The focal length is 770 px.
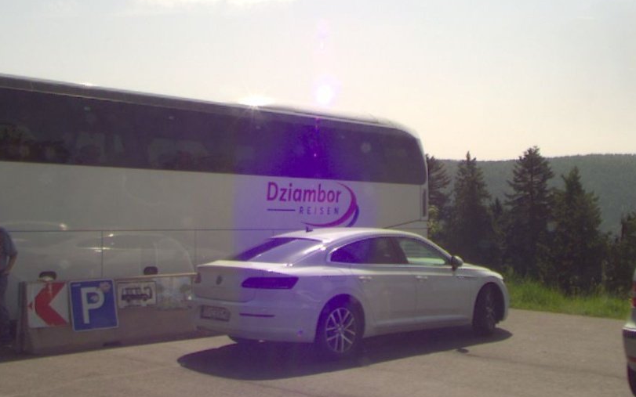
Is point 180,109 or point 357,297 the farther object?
point 180,109

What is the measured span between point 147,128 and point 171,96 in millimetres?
686

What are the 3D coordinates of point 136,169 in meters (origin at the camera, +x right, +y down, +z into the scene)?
(-2.65, -0.40, 11.19)

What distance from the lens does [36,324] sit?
891cm

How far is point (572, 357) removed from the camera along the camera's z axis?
28.7 feet

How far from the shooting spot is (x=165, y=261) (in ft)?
37.8

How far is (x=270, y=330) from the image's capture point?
800 cm

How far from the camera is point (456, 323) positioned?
9.96 m

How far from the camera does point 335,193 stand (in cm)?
1409

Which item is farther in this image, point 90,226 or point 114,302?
point 90,226

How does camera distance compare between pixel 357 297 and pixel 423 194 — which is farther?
pixel 423 194

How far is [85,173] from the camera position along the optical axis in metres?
10.6

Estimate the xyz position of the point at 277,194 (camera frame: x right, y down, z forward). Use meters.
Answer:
(-0.69, -0.06, 13.10)

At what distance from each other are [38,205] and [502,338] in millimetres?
6396

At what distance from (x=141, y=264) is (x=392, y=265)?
13.1 feet

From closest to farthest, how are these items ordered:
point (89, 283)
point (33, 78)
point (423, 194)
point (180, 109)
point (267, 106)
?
point (89, 283) → point (33, 78) → point (180, 109) → point (267, 106) → point (423, 194)

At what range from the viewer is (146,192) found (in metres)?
11.3

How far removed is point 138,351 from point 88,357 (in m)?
0.61

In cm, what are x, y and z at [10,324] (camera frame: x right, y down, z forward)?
(-381, 151, 944)

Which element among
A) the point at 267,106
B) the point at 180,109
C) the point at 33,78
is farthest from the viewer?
the point at 267,106

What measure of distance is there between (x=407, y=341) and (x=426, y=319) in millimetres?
555

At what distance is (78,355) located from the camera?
8.79 metres

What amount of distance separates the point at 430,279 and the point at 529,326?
2.83 m
